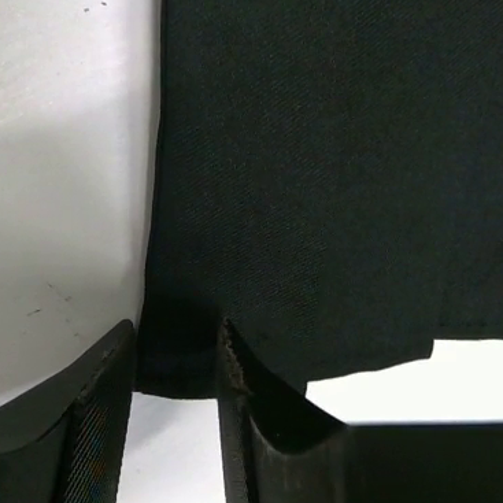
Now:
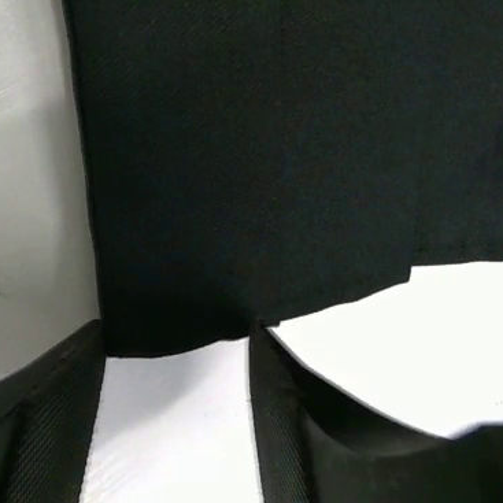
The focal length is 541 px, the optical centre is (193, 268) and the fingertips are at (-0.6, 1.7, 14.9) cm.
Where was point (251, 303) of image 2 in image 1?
[281, 361]
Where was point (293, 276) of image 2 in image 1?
[323, 340]
